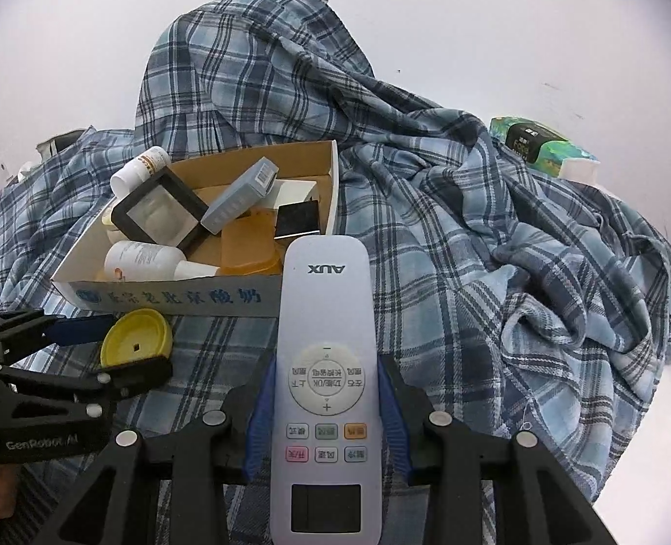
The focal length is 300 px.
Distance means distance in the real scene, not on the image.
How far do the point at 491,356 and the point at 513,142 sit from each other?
30.4 cm

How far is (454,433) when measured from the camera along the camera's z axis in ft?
0.230

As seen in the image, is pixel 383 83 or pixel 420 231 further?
pixel 383 83

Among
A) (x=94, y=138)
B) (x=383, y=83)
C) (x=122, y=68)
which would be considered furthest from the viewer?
(x=122, y=68)

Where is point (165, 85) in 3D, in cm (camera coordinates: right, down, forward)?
(-18.3, -20.9, 24.4)

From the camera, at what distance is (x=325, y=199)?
0.269 metres

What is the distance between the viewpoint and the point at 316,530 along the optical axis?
7.6 cm

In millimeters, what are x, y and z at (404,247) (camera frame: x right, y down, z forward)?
(47, -18, 204)

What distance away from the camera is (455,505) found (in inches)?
1.82

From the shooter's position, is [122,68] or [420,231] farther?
[122,68]

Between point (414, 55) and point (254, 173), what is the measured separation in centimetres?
31.3

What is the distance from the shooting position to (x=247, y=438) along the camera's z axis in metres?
0.071

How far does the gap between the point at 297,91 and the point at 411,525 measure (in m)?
0.347

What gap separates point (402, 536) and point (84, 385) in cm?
15.4

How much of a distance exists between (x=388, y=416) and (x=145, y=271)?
0.553ft

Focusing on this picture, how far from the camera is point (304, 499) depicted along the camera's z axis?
8.4cm

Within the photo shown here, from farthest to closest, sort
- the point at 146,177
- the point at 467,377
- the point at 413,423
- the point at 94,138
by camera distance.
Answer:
the point at 94,138 > the point at 146,177 > the point at 467,377 > the point at 413,423

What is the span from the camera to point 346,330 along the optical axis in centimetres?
12.0

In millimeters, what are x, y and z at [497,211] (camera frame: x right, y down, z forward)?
(130, -49, 214)

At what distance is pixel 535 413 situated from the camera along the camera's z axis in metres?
0.118

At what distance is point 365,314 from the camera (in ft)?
0.408

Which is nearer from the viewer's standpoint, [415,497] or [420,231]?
[415,497]

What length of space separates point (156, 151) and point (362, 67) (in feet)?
0.816
